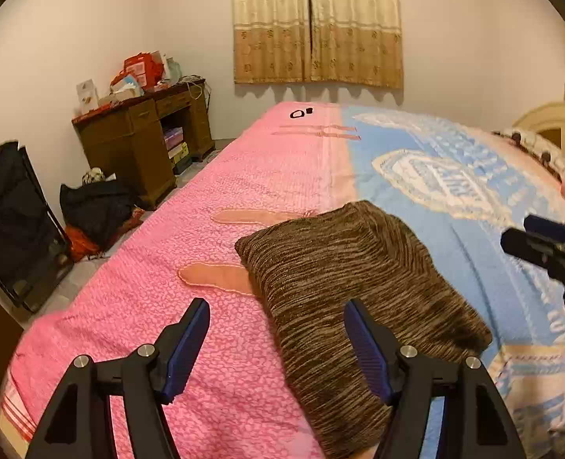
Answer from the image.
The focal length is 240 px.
### Which of the pink blanket at (194,243) and the wooden desk at (143,141) is at the greater distance from the camera? Reply in plain English.
When the pink blanket at (194,243) and the wooden desk at (143,141) are compared by camera distance, the farther is the wooden desk.

### Quick one: depth of the brown knitted garment at (351,282)? Reply in plain English.
From the lens, the brown knitted garment at (351,282) is about 20.3 cm away.

### What's the range from the camera to the point at (126,183)? Reply in plain English.
Along the camera's viewing axis, the point at (126,183) is 141.8 cm out.

